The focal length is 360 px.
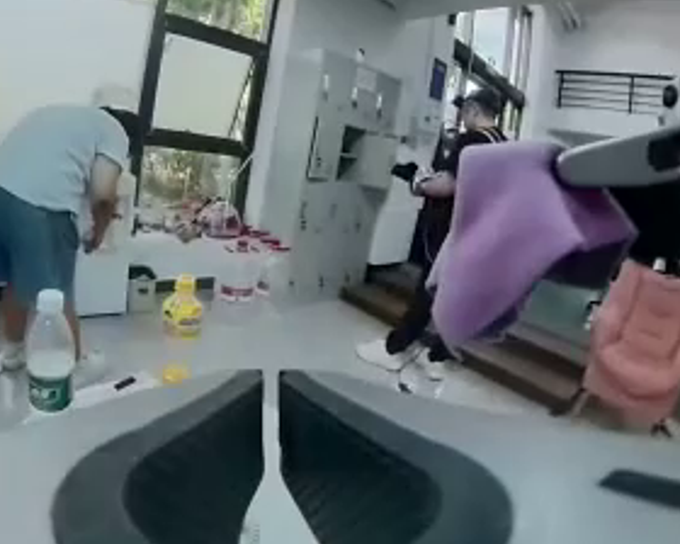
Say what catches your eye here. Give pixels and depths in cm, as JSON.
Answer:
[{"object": "cloth", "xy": [516, 236], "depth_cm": 23.3}]

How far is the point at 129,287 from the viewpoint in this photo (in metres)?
1.96

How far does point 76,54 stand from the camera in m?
1.66

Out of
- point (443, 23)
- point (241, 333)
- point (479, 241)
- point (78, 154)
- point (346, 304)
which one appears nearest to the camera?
point (479, 241)

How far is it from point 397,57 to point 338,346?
2.78 meters

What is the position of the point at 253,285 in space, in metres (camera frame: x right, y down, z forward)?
(-0.539, 0.094, 2.298)

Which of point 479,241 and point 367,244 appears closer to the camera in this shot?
point 479,241

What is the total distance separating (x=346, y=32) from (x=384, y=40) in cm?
53.9

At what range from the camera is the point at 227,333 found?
85.38 inches

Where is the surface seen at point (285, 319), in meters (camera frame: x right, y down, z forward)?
(-0.368, 0.332, 2.540)

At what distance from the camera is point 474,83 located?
4959mm

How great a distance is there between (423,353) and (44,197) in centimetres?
229.7

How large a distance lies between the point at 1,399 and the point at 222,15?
281.9 centimetres

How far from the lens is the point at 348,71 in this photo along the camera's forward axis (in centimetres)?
236.7

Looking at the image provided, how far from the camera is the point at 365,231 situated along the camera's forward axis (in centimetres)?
311.3

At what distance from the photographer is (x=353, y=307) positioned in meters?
3.04

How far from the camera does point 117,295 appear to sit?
6.195 ft

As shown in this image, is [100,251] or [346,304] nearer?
[100,251]
